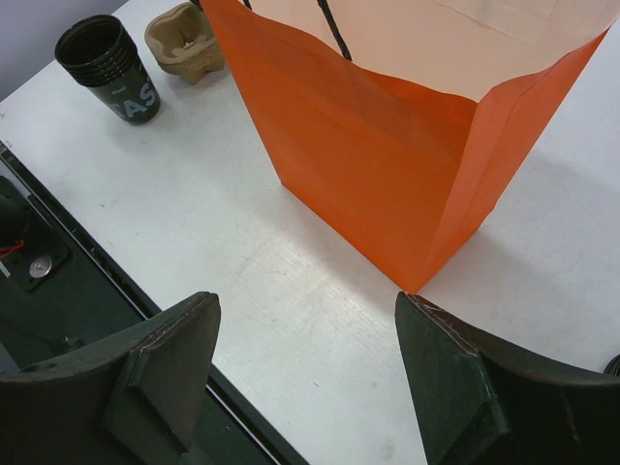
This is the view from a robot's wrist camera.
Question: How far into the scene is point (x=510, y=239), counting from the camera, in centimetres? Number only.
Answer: 40.6

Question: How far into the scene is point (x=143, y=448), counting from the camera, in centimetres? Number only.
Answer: 8.2

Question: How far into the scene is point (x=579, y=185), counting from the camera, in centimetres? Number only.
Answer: 41.7

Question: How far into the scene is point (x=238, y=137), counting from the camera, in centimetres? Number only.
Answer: 51.7

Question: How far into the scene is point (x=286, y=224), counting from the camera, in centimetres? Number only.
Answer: 45.5

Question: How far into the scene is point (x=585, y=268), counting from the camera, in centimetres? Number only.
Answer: 38.2

